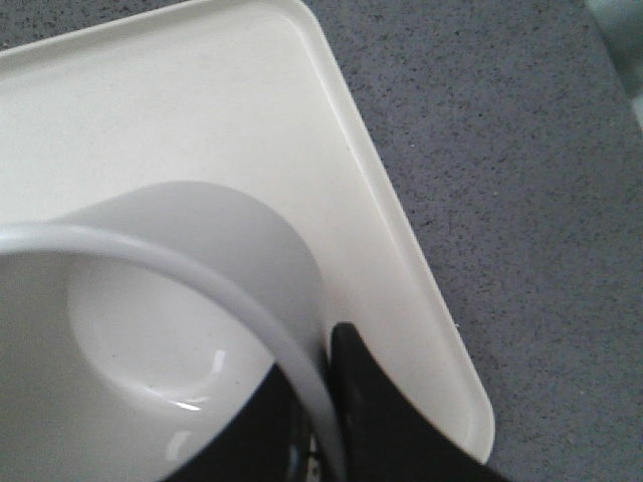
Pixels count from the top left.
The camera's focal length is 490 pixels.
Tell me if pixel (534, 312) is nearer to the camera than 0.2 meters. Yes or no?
No.
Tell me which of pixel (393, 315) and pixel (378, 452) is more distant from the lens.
Pixel (393, 315).
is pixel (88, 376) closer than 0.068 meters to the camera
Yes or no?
No.
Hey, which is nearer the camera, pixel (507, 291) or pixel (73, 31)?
Pixel (73, 31).
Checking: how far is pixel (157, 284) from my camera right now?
Around 0.165 meters.
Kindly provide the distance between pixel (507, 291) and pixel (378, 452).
Around 0.272 meters.
